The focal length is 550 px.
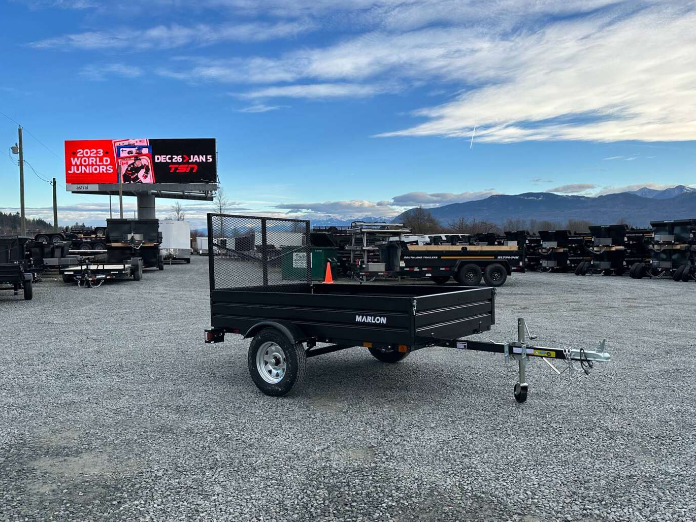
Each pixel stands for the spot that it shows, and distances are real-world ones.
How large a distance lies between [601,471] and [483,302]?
2595mm

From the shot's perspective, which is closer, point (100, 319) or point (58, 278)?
point (100, 319)

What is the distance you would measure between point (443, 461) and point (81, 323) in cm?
953

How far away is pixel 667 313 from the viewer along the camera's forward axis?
12.4m

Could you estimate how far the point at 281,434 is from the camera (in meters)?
4.73

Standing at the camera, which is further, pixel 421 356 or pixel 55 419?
pixel 421 356

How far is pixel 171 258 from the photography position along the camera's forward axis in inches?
1525

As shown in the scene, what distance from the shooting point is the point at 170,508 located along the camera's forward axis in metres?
3.45

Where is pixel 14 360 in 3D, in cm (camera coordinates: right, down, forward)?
(-469, 140, 787)

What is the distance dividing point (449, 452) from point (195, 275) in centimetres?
2320

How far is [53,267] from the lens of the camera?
71.9ft

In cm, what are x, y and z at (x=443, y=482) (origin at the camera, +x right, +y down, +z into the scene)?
(66, 153, 376)

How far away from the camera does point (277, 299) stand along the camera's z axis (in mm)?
6045

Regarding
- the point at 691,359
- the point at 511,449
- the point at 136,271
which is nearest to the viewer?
the point at 511,449

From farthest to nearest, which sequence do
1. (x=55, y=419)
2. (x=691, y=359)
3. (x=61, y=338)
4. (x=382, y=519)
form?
(x=61, y=338)
(x=691, y=359)
(x=55, y=419)
(x=382, y=519)

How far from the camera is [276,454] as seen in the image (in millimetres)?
4292

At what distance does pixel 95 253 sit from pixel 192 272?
4.56m

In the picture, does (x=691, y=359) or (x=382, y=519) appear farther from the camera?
(x=691, y=359)

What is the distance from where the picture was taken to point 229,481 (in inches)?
150

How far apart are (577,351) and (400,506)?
2.43 meters

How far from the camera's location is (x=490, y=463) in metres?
4.06

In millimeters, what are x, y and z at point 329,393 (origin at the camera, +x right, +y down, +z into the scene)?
(-198, 1446, 5986)

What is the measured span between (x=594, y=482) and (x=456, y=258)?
16372 millimetres
